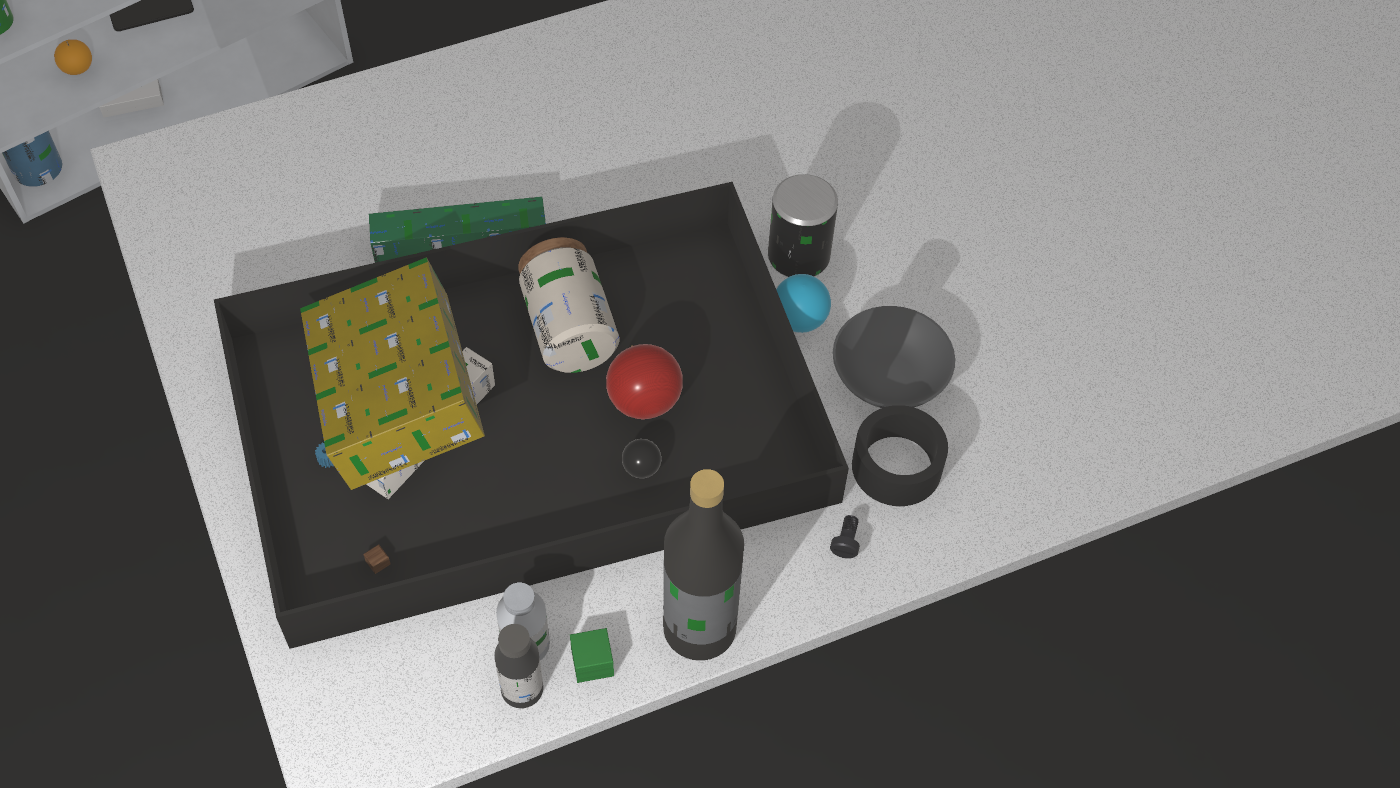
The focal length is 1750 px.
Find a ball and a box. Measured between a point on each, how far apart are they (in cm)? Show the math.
Ball: at (804, 302), depth ~ 195.8 cm
Box: at (449, 225), depth ~ 203.0 cm
Offset in the image plane ~ 41.8 cm
Depth offset = 203.0 - 195.8 = 7.2 cm
Distance = sqrt(offset in the image plane**2 + depth offset**2) = sqrt(41.8**2 + 7.2**2) = 42.4 cm
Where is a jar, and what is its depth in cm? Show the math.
Location: (567, 305)
Edges: (545, 240), (588, 369)
Span in pixels = sqrt((588 - 545)**2 + (369 - 240)**2) = 136 px
Actual span ~ 15.3 cm
Depth = focal length * actual span / span in pixels = 1750 * 15.3 / 136 = 196.9 cm
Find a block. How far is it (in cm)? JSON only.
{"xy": [376, 559], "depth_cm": 181.9}
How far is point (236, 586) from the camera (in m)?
1.824
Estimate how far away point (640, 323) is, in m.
2.009
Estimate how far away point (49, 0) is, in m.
2.910
